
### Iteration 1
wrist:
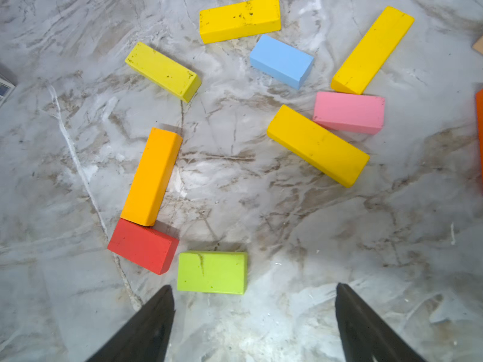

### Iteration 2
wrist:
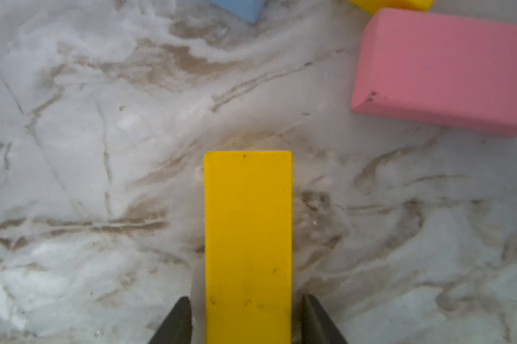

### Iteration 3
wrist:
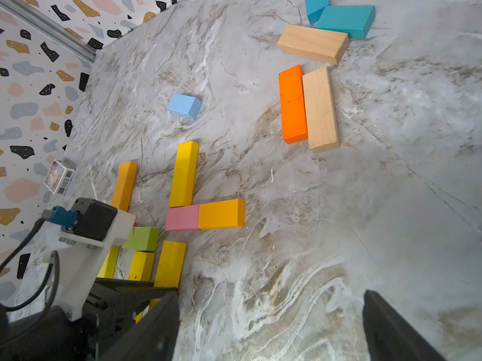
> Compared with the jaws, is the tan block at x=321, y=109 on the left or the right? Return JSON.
{"answer": "right"}
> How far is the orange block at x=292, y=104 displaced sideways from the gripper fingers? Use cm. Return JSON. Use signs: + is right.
{"right_cm": 2.1}
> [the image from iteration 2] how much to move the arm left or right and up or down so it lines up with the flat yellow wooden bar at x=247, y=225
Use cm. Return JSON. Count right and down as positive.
{"right_cm": 0.0, "down_cm": -3.6}
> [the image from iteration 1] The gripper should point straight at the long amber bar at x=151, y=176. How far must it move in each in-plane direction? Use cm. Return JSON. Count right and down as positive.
{"right_cm": -10.5, "down_cm": -0.1}
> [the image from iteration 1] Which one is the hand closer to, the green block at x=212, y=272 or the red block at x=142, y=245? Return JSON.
{"answer": "green block"}
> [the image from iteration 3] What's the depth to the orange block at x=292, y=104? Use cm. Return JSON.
{"answer_cm": 26.3}
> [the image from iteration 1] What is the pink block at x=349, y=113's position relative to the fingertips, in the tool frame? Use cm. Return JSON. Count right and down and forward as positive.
{"right_cm": 8.3, "down_cm": -5.6, "forward_cm": 12.7}
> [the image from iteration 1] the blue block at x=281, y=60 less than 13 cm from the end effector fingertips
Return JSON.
{"answer": false}
